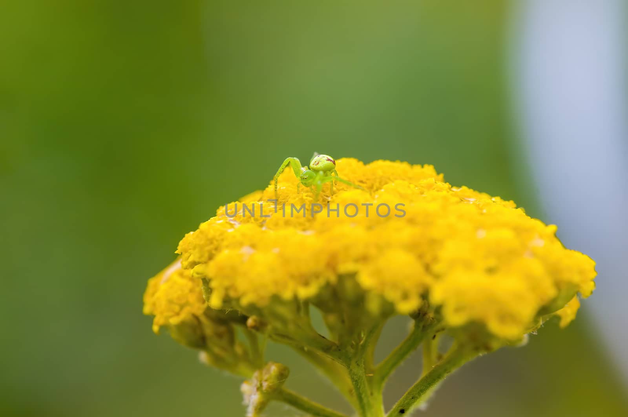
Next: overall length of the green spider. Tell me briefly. It comes to about 11 mm.
